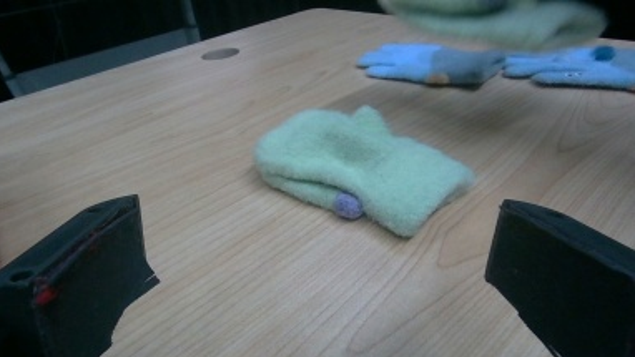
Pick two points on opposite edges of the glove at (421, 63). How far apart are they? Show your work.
Real span ≈ 12.5 cm
Endpoints: (360, 58), (497, 70)
Span in the image = √((497 - 360)² + (70 - 58)²) = 138 px
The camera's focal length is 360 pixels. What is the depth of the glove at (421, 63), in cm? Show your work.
Depth = focal length · real span / span in the image = 360 · 12.5 / 138 = 32.6 cm
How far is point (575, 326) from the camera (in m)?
0.067
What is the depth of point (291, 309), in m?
0.148
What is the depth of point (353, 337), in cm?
13.6
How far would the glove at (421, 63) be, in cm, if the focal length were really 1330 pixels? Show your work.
Depth = focal length · real span / span in the image = 1330 · 12.5 / 138 = 120.5 cm
